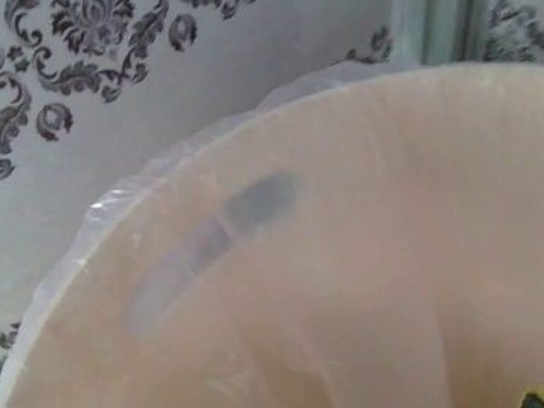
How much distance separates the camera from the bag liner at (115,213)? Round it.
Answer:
About 18 cm.
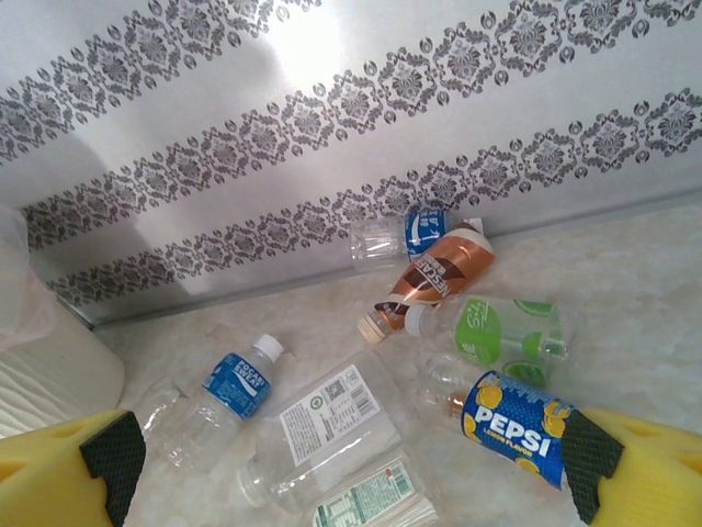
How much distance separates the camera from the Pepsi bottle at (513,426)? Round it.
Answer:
About 30 cm.
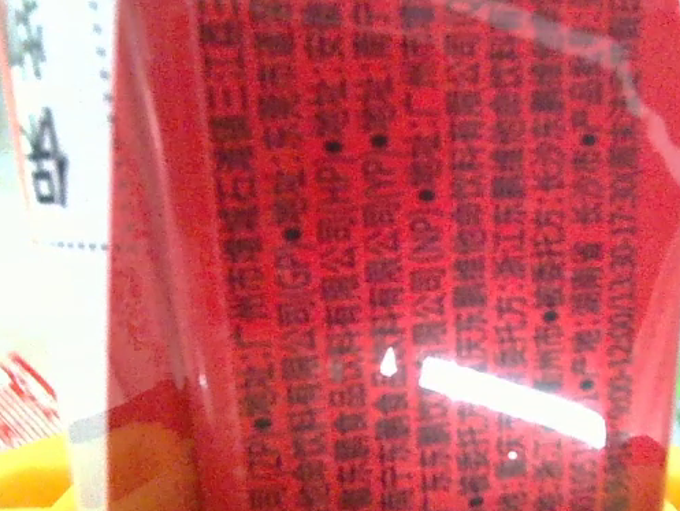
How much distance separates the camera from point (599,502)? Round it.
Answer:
About 6 cm.
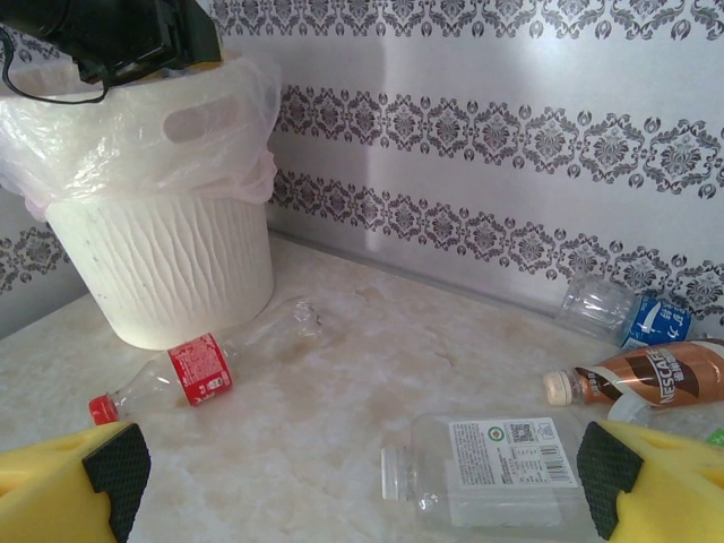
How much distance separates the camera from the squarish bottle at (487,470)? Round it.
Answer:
About 33 cm.
